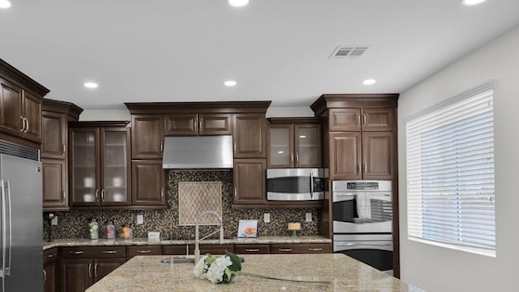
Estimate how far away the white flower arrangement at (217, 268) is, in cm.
216.4
